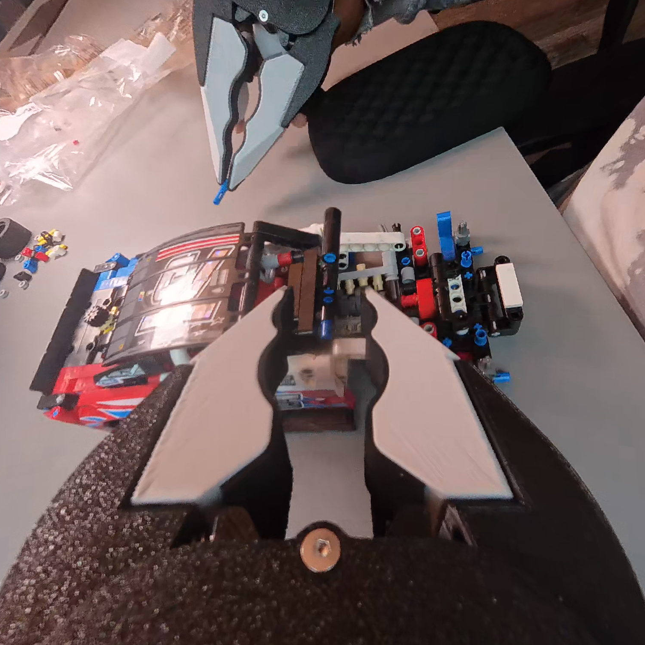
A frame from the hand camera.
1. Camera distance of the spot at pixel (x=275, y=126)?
The depth is 0.255 m.
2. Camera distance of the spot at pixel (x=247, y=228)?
The depth is 0.297 m.
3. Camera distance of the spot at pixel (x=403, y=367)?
The depth is 0.092 m.
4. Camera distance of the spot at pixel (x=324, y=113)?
The depth is 0.304 m.
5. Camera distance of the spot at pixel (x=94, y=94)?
The depth is 0.444 m.
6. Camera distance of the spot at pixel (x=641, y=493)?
The depth is 0.135 m.
